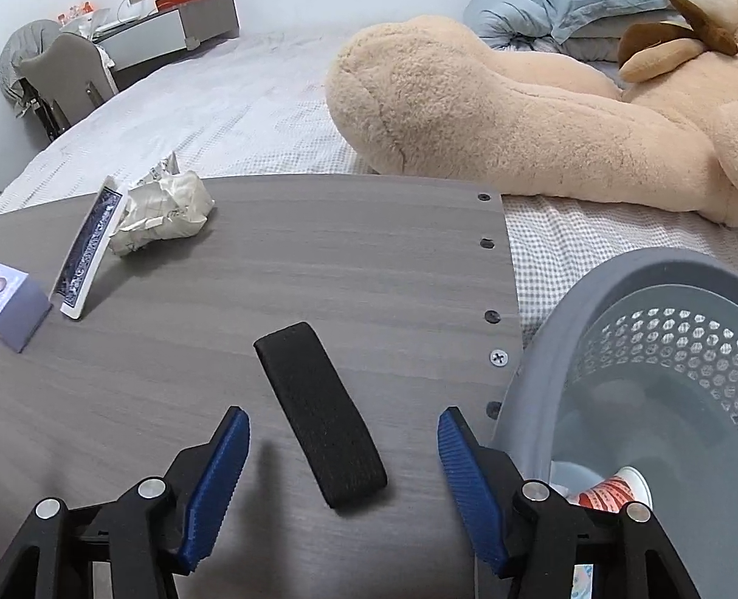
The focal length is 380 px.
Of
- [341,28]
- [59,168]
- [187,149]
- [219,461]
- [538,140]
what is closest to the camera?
[219,461]

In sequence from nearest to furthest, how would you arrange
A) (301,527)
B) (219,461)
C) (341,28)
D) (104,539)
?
1. (104,539)
2. (219,461)
3. (301,527)
4. (341,28)

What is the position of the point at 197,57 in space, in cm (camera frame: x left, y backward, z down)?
(67.2, -117.9, -101.7)

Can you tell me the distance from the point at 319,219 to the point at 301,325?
0.104 metres

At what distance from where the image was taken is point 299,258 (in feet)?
0.647

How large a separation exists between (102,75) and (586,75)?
5.065ft

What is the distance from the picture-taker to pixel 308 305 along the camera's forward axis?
6.89 inches

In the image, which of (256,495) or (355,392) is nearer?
(256,495)

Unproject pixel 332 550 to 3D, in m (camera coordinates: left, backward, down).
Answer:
(0.011, -0.104, 0.084)

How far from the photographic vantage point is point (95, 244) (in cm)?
17.4

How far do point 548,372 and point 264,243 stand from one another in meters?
0.162

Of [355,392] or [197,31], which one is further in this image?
[197,31]

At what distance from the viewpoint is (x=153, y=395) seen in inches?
5.69

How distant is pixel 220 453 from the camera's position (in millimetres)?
87

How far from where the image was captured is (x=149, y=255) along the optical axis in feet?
0.686

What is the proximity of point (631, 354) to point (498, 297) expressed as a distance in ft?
0.386

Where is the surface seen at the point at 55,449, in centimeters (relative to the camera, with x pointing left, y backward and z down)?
(15.3, -12.3, 7.0)

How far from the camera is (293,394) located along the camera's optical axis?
11.1 centimetres

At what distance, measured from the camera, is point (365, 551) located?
0.104 m

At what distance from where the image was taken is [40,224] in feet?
0.871

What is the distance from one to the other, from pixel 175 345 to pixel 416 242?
13.5 cm

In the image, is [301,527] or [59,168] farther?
[59,168]

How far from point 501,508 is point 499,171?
340mm
